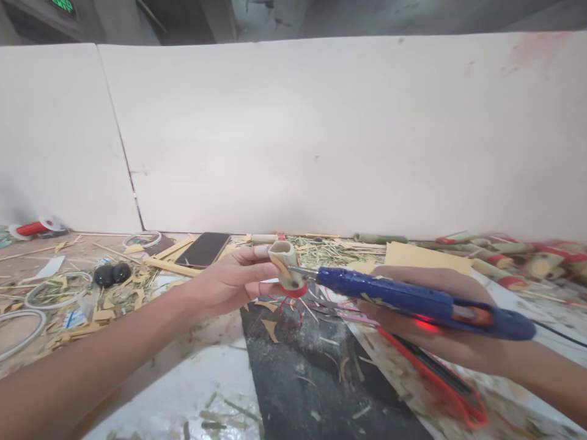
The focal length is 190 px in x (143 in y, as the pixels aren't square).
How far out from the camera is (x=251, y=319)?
0.265 meters

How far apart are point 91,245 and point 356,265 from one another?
0.601 meters

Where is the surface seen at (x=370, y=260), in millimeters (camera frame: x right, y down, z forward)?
(154, 114, 462)

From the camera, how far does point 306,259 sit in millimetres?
420

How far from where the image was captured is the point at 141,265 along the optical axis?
1.055ft

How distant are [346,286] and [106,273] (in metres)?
0.386

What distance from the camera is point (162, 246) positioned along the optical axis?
39.3 centimetres

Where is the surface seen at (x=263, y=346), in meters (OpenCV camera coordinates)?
(-0.038, 0.207, 0.236)

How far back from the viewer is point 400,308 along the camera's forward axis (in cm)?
14.1

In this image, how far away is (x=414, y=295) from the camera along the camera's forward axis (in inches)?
5.46

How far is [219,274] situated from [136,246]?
0.341 metres

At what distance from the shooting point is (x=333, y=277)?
149 mm

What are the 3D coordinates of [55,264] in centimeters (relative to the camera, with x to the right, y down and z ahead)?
(-47.0, 11.9, 28.4)

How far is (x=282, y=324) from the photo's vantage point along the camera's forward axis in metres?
0.269

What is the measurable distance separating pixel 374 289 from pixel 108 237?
0.579 m

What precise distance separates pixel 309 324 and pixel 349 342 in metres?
0.051

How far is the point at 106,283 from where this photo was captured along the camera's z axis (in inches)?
10.41
